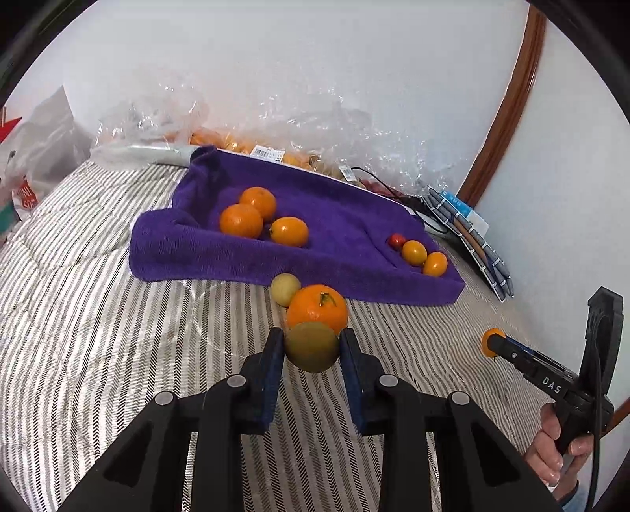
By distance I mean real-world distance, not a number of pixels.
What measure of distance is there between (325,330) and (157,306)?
0.12 m

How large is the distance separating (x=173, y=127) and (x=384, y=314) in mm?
358

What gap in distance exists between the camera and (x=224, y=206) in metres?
0.25

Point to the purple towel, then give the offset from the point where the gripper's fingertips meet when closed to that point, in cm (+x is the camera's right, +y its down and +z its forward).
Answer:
(347, 220), offset (5.1, -11.0, 20.7)

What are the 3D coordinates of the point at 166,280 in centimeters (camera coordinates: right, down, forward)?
(-10.9, 0.5, 16.0)

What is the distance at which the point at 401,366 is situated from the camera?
18.2 centimetres

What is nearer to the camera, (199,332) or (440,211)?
(199,332)

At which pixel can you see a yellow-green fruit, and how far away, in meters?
(311, 347), 0.111 meters

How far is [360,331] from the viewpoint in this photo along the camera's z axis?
0.644 ft

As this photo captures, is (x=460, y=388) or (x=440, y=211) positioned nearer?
(x=460, y=388)

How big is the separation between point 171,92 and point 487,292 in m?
0.62

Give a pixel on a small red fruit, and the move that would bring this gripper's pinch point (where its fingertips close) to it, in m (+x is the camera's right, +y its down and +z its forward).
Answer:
(396,240), offset (0.116, -0.080, 0.184)

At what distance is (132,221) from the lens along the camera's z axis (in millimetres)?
189

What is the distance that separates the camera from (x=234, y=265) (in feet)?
0.57

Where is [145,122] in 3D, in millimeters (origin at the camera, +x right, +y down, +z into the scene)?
(-214, -194, 212)

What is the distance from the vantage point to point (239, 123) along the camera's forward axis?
392 mm

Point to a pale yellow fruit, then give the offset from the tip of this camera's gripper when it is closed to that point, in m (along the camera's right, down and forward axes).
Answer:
[285,288], offset (-0.019, -0.023, 0.048)

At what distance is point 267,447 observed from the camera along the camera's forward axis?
10.3 centimetres

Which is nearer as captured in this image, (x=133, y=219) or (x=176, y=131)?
(x=133, y=219)

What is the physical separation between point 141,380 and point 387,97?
0.63 m

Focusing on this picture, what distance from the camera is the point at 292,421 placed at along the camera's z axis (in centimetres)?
12.0
